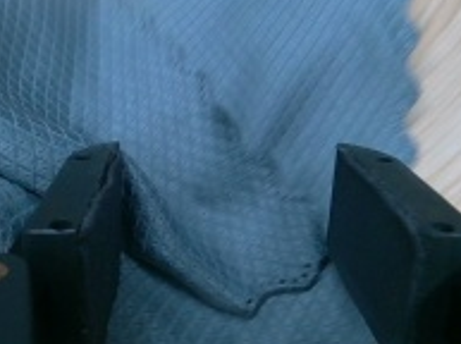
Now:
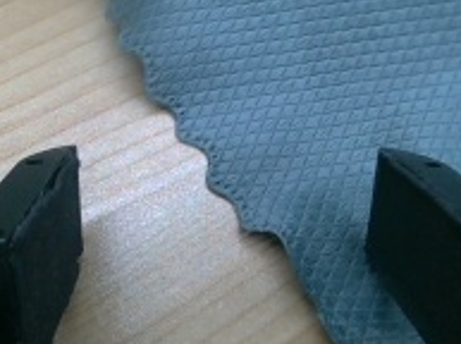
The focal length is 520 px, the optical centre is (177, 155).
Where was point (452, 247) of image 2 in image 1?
on the gripper
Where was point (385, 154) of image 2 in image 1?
on the gripper
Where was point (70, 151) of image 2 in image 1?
on the gripper
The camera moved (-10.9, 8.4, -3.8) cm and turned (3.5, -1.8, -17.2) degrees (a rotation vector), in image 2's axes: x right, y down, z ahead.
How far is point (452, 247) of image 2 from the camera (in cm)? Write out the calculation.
Same point in image 1: it moves with the camera, so can't triangulate
Estimated depth: about 7.0 cm
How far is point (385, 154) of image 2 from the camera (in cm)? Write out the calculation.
Same point in image 1: it moves with the camera, so can't triangulate
Estimated depth: about 8.8 cm
